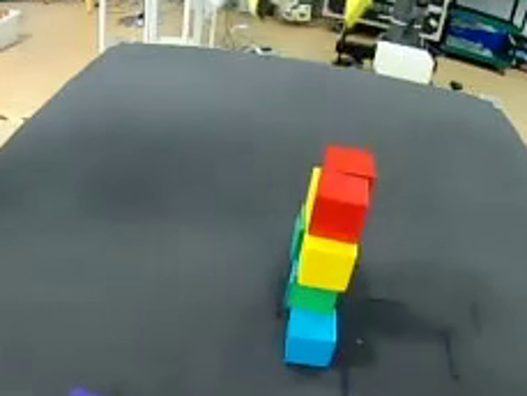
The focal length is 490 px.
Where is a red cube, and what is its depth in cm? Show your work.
Pixel: (339, 212)
Edge pixels: (333, 240), (348, 175)
Apparent size = sqrt((348 - 333)^2 + (240 - 175)^2) = 67 px
Real size ≈ 3.9 cm
Depth = focal length * real size / apparent size = 490 * 3.9 / 67 = 28.5 cm
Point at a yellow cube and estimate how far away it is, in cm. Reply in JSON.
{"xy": [330, 259], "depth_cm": 28.8}
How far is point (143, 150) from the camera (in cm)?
50.0
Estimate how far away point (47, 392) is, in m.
0.27
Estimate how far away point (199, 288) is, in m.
0.36
